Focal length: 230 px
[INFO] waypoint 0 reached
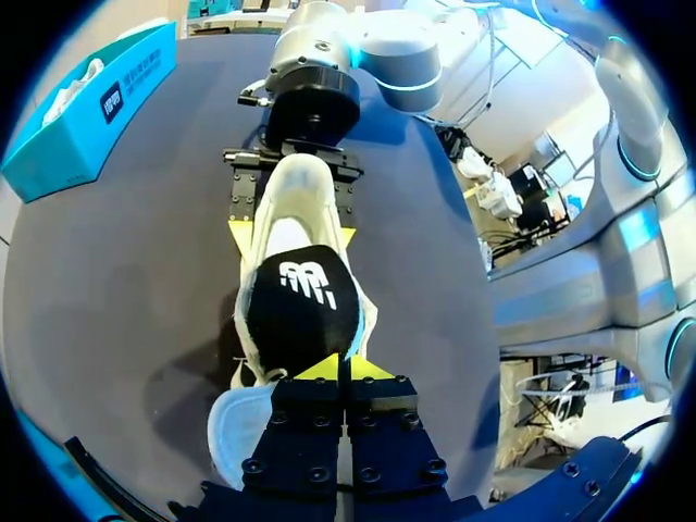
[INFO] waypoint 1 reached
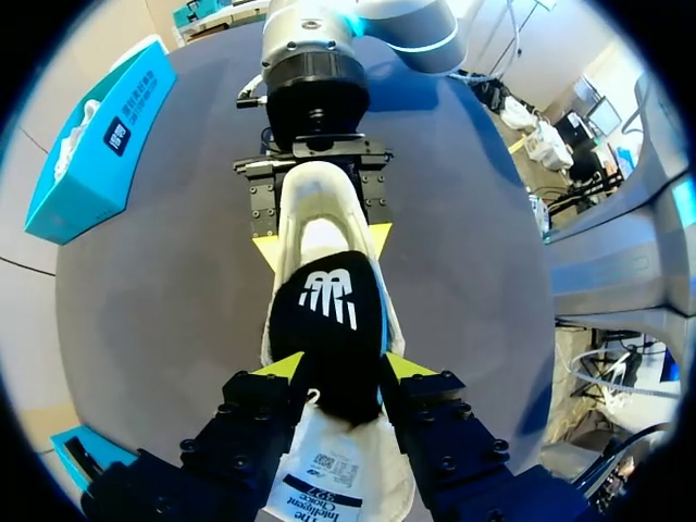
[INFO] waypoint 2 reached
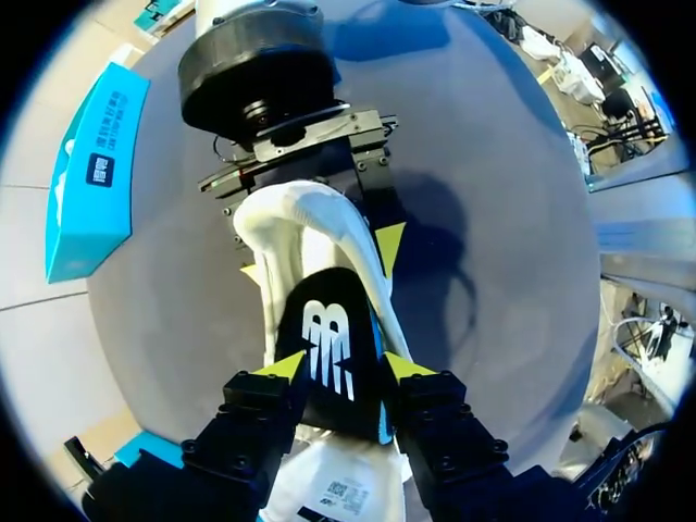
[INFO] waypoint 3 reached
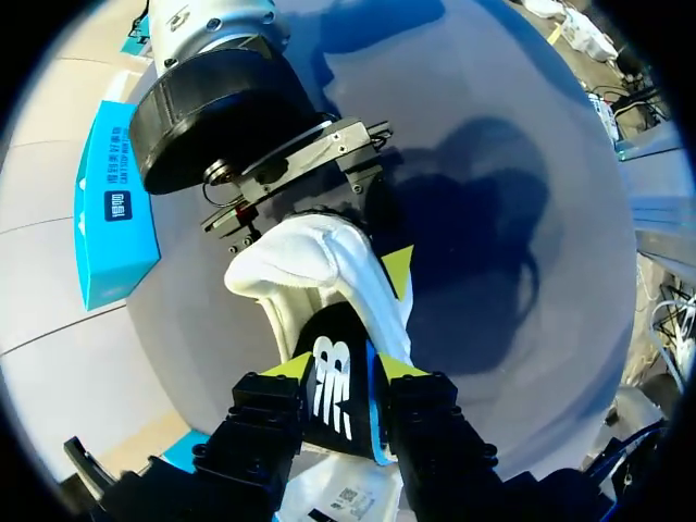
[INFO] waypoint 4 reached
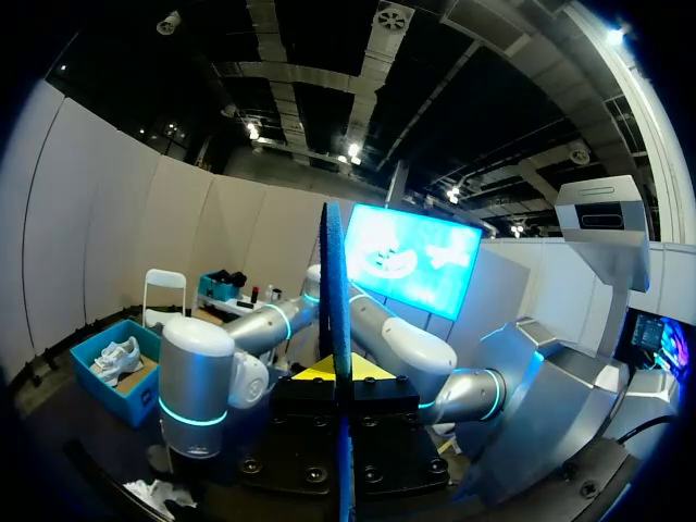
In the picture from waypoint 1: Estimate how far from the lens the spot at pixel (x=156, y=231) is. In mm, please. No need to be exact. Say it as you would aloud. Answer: Two hundred twenty-four millimetres
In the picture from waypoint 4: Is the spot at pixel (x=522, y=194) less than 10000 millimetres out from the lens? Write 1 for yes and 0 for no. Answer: 1
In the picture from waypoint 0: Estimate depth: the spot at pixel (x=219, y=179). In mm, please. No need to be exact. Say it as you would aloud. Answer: Two hundred thirty-six millimetres
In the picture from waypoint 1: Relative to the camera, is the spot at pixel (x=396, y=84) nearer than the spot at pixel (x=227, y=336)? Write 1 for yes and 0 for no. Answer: 0
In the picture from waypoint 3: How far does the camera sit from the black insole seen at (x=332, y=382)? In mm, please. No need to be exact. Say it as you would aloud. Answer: One hundred ten millimetres
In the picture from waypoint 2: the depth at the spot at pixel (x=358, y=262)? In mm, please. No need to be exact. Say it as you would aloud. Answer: One hundred eleven millimetres
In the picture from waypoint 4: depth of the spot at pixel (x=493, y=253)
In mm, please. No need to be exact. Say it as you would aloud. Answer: Two thousand one hundred thirty-one millimetres
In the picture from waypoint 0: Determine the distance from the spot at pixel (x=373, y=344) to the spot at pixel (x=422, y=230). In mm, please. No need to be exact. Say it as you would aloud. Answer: One hundred eighty-one millimetres
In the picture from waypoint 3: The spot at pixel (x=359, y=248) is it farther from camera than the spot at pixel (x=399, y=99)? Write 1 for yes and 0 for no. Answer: 0
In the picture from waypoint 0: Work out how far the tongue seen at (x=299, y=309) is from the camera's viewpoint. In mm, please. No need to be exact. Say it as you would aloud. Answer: One hundred eight millimetres
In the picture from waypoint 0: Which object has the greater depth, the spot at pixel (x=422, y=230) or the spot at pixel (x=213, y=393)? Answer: The spot at pixel (x=422, y=230)
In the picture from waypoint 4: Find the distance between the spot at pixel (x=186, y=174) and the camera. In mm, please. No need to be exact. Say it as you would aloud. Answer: Two thousand thirty-one millimetres
